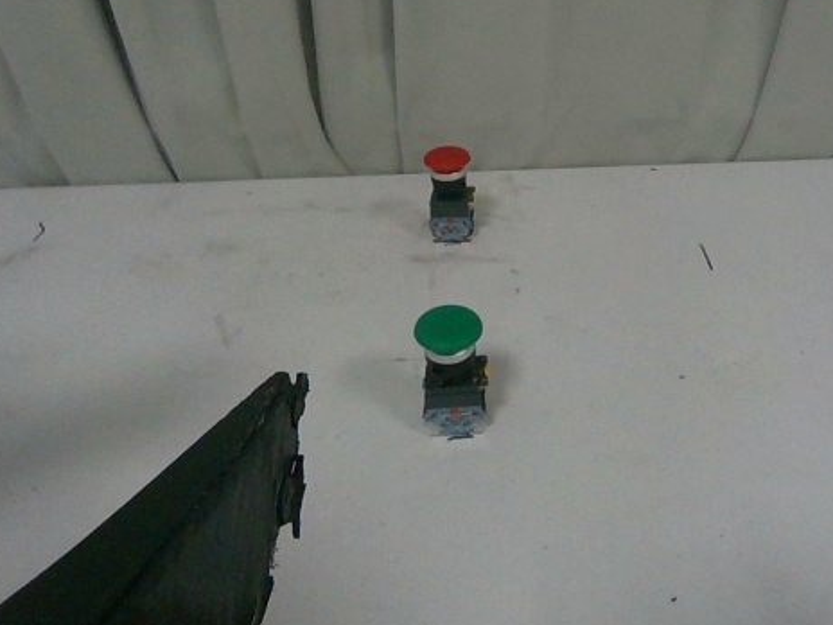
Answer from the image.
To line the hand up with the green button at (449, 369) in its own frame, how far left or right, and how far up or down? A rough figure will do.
left 4 centimeters; down 21 centimeters
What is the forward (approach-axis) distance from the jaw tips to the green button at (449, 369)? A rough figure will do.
23 centimeters
